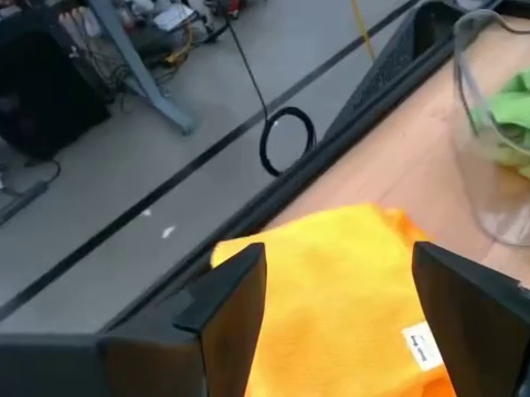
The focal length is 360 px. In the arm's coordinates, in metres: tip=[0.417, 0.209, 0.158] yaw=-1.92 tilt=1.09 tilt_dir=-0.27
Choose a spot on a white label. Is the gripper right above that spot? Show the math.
White label: pixel (419, 335)
Spot straight below the gripper: (356, 378)
Offset right in the image ≈ 0.040 m
Offset up in the image ≈ 0.026 m
Image right, in the arm's axes = (cos(yaw), sin(yaw)) = (cos(-1.92), sin(-1.92)) = (-0.342, -0.940)
Image up, in the arm's axes = (-sin(yaw), cos(yaw)) = (0.940, -0.342)
Move = offset right · image right + offset up · image up = 0.040 · (-0.342, -0.940) + 0.026 · (0.940, -0.342) = (0.011, -0.046) m
Goal = tip + move = (0.417, 0.209) + (0.011, -0.046) = (0.428, 0.163) m
Distance to move = √(0.011² + (-0.046)²) = 0.047 m
Lined up (within 0.02 m)? 0.047 ≥ 0.02, so no
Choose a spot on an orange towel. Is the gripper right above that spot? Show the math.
Orange towel: pixel (336, 347)
Spot straight below the gripper: (356, 378)
Offset right in the image ≈ -0.009 m
Offset up in the image ≈ 0.016 m
Image right, in the arm's axes = (cos(yaw), sin(yaw)) = (cos(-1.92), sin(-1.92)) = (-0.342, -0.940)
Image up, in the arm's axes = (-sin(yaw), cos(yaw)) = (0.940, -0.342)
Move = offset right · image right + offset up · image up = -0.009 · (-0.342, -0.940) + 0.016 · (0.940, -0.342) = (0.018, 0.003) m
Goal = tip + move = (0.417, 0.209) + (0.018, 0.003) = (0.435, 0.212) m
Distance to move = √(0.018² + 0.003²) = 0.018 m
Lined up (within 0.02 m)? 0.018 < 0.02, so yes
